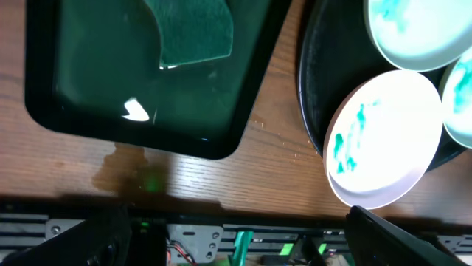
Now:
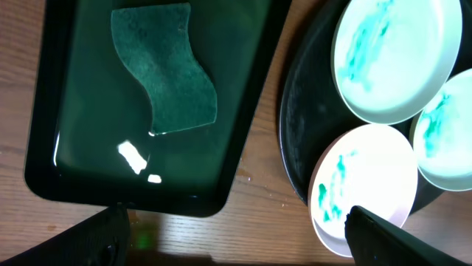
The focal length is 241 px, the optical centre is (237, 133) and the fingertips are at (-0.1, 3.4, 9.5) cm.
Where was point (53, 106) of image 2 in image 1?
[49, 27]
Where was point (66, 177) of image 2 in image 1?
[69, 112]
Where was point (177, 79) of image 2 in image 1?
[189, 1]
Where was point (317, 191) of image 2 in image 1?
[333, 141]
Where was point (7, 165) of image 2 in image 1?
[6, 94]
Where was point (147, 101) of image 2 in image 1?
[154, 27]
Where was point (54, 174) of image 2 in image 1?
[57, 106]
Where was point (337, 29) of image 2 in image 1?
out of view
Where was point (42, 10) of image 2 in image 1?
out of view
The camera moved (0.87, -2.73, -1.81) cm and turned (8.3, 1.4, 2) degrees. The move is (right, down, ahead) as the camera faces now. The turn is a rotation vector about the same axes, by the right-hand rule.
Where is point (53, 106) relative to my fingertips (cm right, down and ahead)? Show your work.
In image 1: (49, 27)
Lens distortion: small
Corrected for the turn = (49, 27) rotated by (-8.3, -1.4, -2) degrees = (46, 71)
Parallax in y = 71 - 106 = -35 px
Pixels from centre = 71 - 133 = -62 px
Depth = (focal length × move down - pixels from centre × move ahead) / parallax = (241 × (-2.73) - (-62) × (-1.81)) / (-35) = (-657.93 - 112.22) / (-35) = -770.15 / (-35) = 22.0 cm
Right of the camera ≈ -17.1 cm
Down from the camera ≈ -2.5 cm
From the fingertips = (right, down, depth) - fingertips = (-17.1, -2.5, 22.0) - (-0.1, 3.4, 9.5) = (-17.0, -5.9, 12.5) cm
Would closing now pinch that exact spot? no
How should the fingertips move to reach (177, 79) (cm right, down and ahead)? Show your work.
In image 1: (189, 1)
Lens distortion: small
Corrected for the turn = (189, 1) rotated by (-8.3, -1.4, -2) degrees = (182, 44)
Parallax in y = 44 - 79 = -35 px
Pixels from centre = 44 - 133 = -89 px
Depth = (focal length × move down - pixels from centre × move ahead) / parallax = (241 × (-2.73) - (-89) × (-1.81)) / (-35) = (-657.93 - 161.09) / (-35) = -819.02 / (-35) = 23.4 cm
Right of the camera = (x - centre x) × depth / focal length = (177 - 237) × 23.4 / 241 = -5.8 cm
Down from the camera = (y - centre y) × depth / focal length = (79 - 133) × 23.4 / 241 = -5.2 cm
From the fingertips = (right, down, depth) - fingertips = (-5.8, -5.2, 23.4) - (-0.1, 3.4, 9.5) = (-5.7, -8.6, 13.9) cm
Would closing now pinch that exact spot? no
